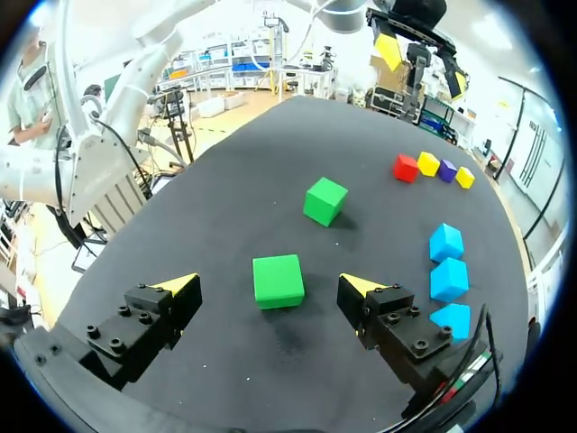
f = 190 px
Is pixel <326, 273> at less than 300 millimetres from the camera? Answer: Yes
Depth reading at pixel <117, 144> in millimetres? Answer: Around 319 millimetres
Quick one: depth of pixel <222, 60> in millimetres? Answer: Around 3462 millimetres
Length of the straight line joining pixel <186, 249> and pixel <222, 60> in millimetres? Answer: Around 5106 millimetres
